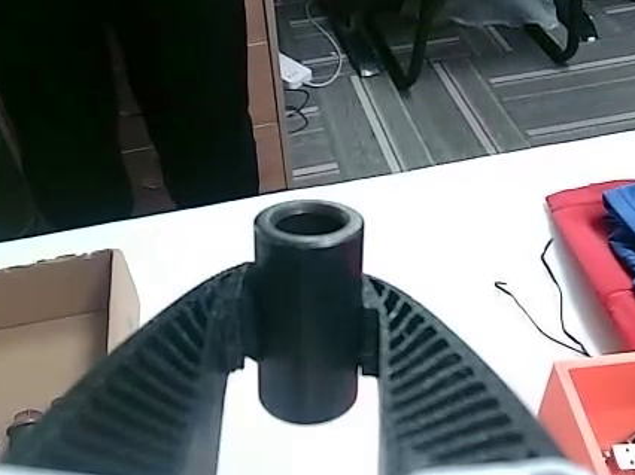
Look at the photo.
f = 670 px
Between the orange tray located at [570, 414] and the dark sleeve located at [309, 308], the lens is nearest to the dark sleeve.
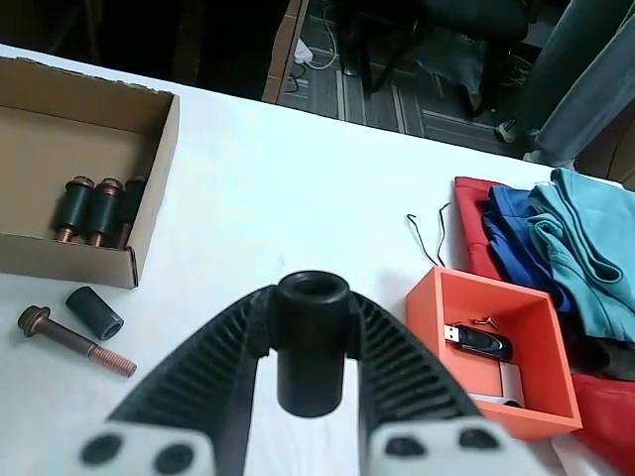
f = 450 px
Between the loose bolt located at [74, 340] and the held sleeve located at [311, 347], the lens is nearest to the held sleeve.
